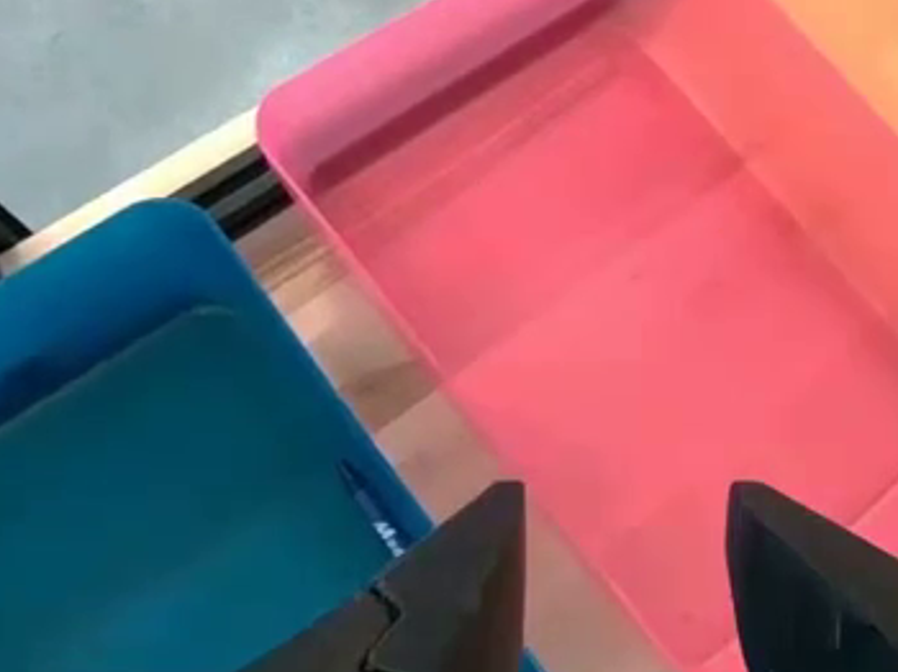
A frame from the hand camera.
(1) In order to align with the pink bin at <704, 298>, should the arm translate left or right?
1: left
2: right
Solution: 2: right
(2) Estimate how much forward motion is left before the fingertips come level with the pink bin at <704, 298>.
1: 6 inches
2: 4 inches
3: 9 inches
Solution: 3: 9 inches
